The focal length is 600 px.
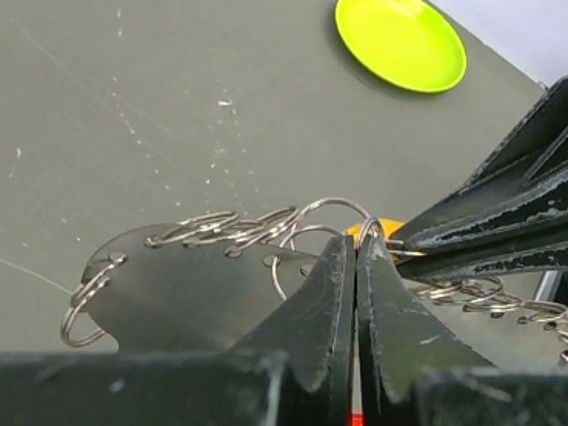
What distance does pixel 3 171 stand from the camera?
1.384ft

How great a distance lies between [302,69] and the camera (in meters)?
0.56

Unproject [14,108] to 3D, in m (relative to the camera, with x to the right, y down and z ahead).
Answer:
(-0.192, -0.076, 0.449)

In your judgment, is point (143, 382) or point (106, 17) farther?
point (106, 17)

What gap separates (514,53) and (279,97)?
0.37 m

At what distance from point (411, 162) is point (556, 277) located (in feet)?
0.54

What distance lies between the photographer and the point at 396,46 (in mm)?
622

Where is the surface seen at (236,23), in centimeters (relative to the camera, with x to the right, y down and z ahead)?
(-4.5, -17.9, 56.7)

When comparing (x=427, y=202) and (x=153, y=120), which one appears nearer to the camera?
(x=153, y=120)

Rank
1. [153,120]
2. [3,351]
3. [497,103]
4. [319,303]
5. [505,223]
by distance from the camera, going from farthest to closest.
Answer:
[497,103], [153,120], [3,351], [505,223], [319,303]

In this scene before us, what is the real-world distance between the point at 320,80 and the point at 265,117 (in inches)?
3.15

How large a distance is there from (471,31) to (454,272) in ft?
2.19

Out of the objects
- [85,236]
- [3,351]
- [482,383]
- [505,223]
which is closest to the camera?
[482,383]

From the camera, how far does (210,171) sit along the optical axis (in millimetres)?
472

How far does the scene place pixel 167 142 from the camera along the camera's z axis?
474 millimetres

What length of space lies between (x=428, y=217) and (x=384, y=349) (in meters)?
0.09

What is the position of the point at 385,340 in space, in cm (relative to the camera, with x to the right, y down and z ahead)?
(1.5, 1.8, 8.6)

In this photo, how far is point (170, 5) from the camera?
55.3 centimetres

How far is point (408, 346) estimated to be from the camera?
82mm

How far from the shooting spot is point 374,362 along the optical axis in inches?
3.05

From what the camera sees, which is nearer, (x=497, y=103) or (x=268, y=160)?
(x=268, y=160)

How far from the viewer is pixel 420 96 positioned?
0.60 meters

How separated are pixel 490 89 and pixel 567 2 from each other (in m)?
0.15
